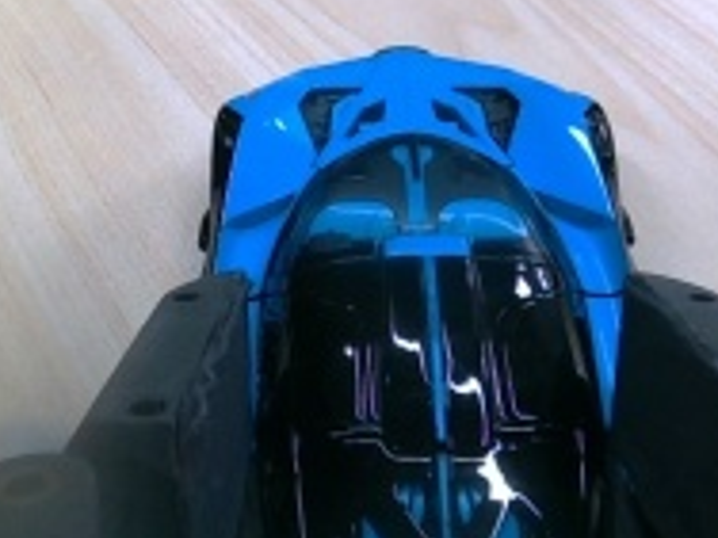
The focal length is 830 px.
From the camera, how far is the blue toy car at column 422, row 330?
A: 4 inches B: 5 inches
Answer: A: 4 inches
From the camera, how far is the spot at pixel column 609, row 345?
A: 14 inches B: 4 inches C: 2 inches D: 7 inches
Answer: B: 4 inches
From the camera, how far is the spot at pixel column 616, row 330?
A: 2 inches B: 4 inches C: 1 inch
Answer: B: 4 inches
From the camera, how far is the spot at pixel column 158, row 223?
A: 6 inches B: 14 inches
Answer: A: 6 inches
From the camera, how far is the spot at pixel column 253, row 20?
A: 8 inches B: 13 inches
Answer: A: 8 inches
From the camera, how far is the spot at pixel column 494, row 204?
A: 4 inches B: 10 inches C: 2 inches D: 21 inches
Answer: A: 4 inches
Give me the depth of the spot at pixel column 601, row 146.
A: 9 inches B: 5 inches
Answer: B: 5 inches
